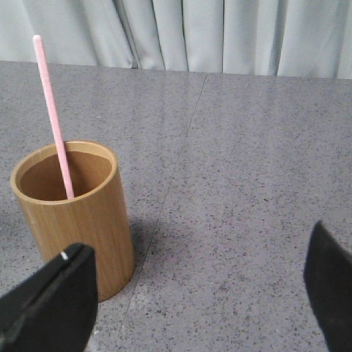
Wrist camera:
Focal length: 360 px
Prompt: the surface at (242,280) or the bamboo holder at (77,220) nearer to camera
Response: The bamboo holder at (77,220).

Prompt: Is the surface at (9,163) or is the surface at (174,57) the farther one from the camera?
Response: The surface at (174,57).

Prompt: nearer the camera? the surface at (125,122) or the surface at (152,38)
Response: The surface at (125,122).

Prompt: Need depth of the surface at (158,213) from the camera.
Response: About 431 mm.

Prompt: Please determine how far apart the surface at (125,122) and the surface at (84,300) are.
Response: About 505 mm.

